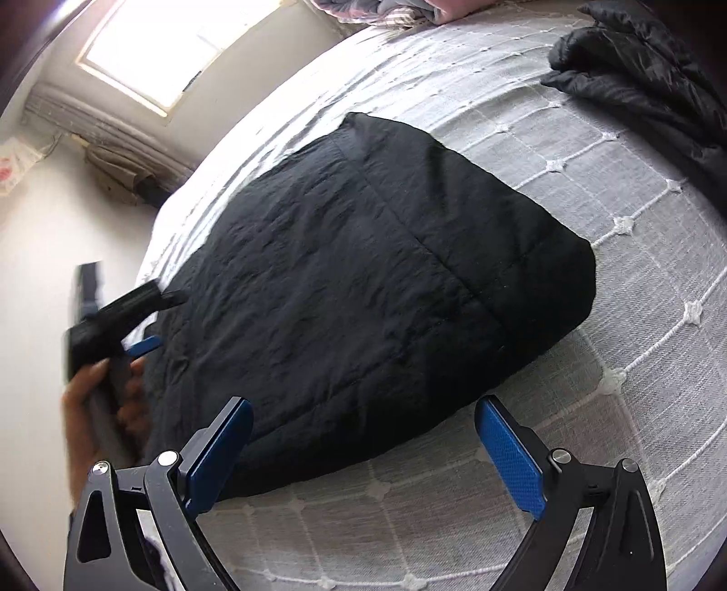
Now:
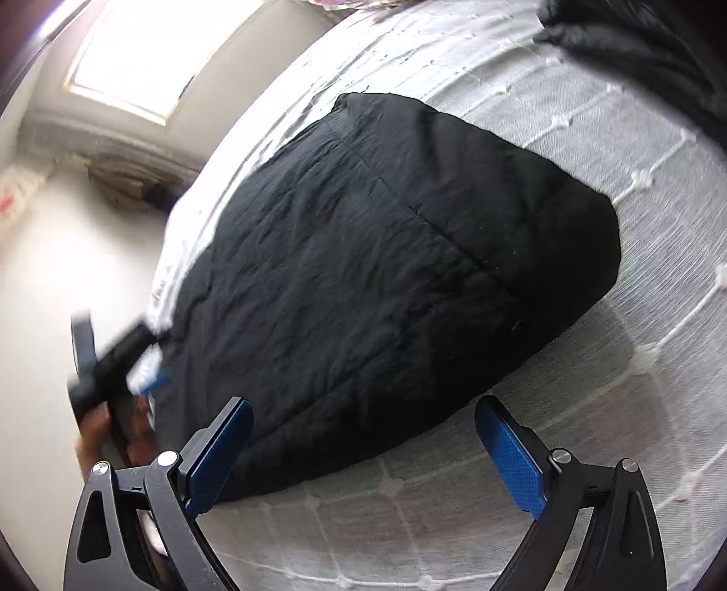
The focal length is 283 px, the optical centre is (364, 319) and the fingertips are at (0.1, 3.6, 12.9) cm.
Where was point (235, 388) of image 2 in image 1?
[228, 389]
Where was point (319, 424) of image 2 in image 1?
[317, 427]
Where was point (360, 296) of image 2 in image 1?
[363, 313]
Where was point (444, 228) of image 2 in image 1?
[446, 260]
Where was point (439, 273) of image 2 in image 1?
[439, 299]
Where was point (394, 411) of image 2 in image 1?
[391, 417]
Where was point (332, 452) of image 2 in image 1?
[327, 453]
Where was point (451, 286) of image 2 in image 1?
[449, 311]
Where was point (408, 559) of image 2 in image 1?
[392, 559]
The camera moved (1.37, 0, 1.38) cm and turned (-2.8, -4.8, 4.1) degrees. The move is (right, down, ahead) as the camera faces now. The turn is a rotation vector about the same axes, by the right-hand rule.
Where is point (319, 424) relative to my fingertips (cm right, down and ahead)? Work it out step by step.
In image 1: (317, 427)
Lens distortion: small
With the camera's turn undone = (317, 427) rotated by (2.8, 4.8, -4.1) degrees = (349, 413)
Parallax in x = 349 − 319 = 30 px
Pixels from centre = 349 − 364 = -15 px
Depth = (focal length × move right − pixels from centre × move ahead) / parallax = (283 × 1.37 − (-15) × 1.38) / 30 = (387.71 − (-20.7)) / 30 = 408.41 / 30 = 13.6 cm
Right of the camera ≈ -2.3 cm
Down from the camera ≈ 5.3 cm
From the fingertips = (right, down, depth) − fingertips = (-2.3, 5.3, 13.6) − (0.1, 3.6, 12.9) = (-2.4, 1.7, 0.7) cm
Between the fingers? no
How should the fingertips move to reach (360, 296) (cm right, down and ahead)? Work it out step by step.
In image 1: (363, 313)
Lens distortion: small
With the camera's turn undone = (363, 313) rotated by (2.8, 4.8, -4.1) degrees = (386, 298)
Parallax in x = 386 − 360 = 26 px
Pixels from centre = 386 − 364 = 22 px
Depth = (focal length × move right − pixels from centre × move ahead) / parallax = (283 × 1.37 − 22 × 1.38) / 26 = (387.71 − 30.36) / 26 = 357.35 / 26 = 13.7 cm
Right of the camera = (x − centre x) × depth / focal length = (360 − 364) × 13.7 / 283 = -0.2 cm
Down from the camera = (y − centre y) × depth / focal length = (296 − 319) × 13.7 / 283 = -1.1 cm
From the fingertips = (right, down, depth) − fingertips = (-0.2, -1.1, 13.7) − (0.1, 3.6, 12.9) = (-0.3, -4.7, 0.8) cm
Between the fingers? no
